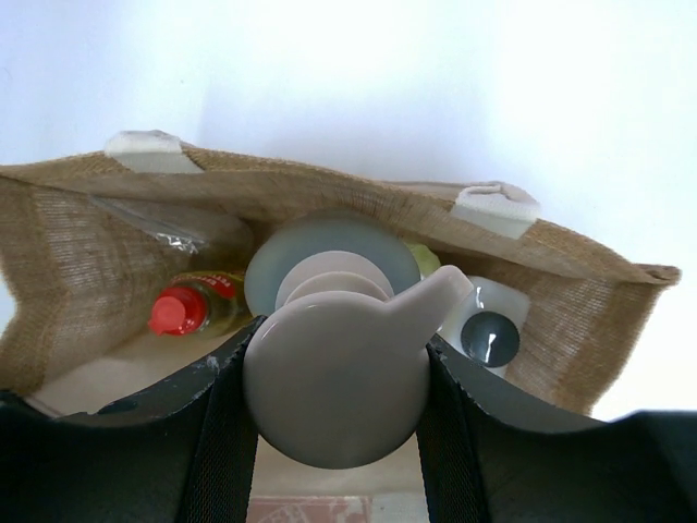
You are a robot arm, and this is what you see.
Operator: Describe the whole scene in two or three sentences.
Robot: An open tan woven bag with pale handles sits on a bright white surface, seen from above. A bottle with a beige pump top is between the black gripper fingers, and other bottles, including one with a red cap and one with a dark cap, are inside the bag.
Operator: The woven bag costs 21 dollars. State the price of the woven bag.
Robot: 21 dollars
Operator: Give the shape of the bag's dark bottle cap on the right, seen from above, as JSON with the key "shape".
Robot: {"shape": "round"}
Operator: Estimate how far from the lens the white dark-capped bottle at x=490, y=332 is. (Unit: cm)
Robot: 27.1
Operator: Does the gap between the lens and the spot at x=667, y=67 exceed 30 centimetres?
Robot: yes
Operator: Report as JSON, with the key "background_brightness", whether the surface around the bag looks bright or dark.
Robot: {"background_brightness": "bright"}
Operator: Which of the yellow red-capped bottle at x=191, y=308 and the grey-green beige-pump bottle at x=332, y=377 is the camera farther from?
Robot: yellow red-capped bottle
